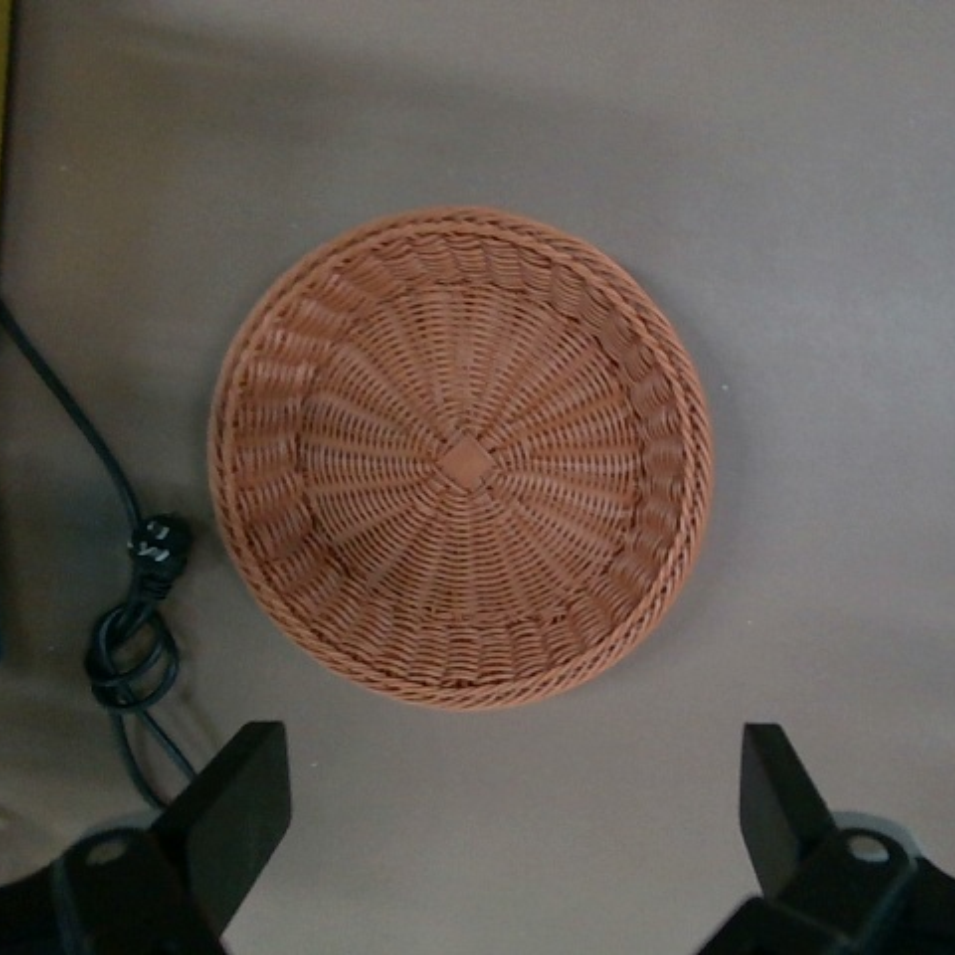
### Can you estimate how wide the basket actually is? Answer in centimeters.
It's about 29.1 cm across.

